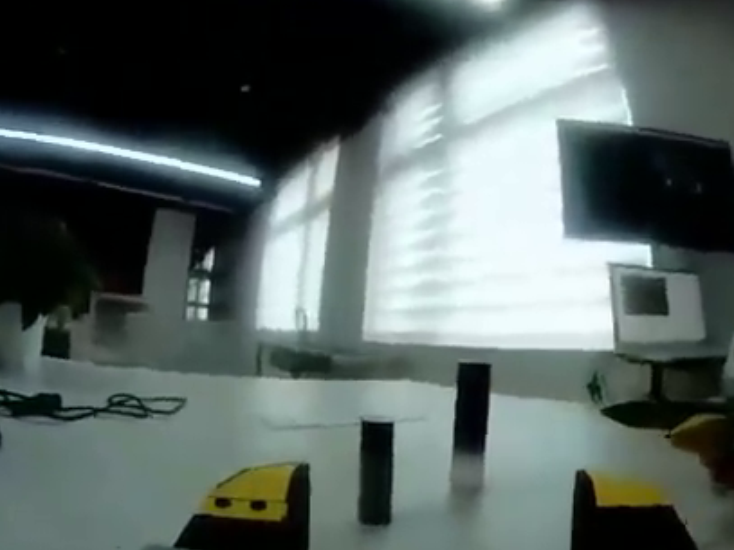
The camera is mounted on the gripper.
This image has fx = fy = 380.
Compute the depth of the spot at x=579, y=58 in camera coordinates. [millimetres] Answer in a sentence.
The z-distance from the camera to the spot at x=579, y=58 is 1443 millimetres.

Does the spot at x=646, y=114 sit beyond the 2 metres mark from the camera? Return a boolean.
false

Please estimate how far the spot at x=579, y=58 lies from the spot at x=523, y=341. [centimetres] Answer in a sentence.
In the real scene, the spot at x=579, y=58 and the spot at x=523, y=341 are separated by 141.1 centimetres, point to point.

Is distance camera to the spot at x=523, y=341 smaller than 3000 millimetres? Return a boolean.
true

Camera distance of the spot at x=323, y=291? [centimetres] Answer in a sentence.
The spot at x=323, y=291 appears at a camera distance of 299.2 centimetres.

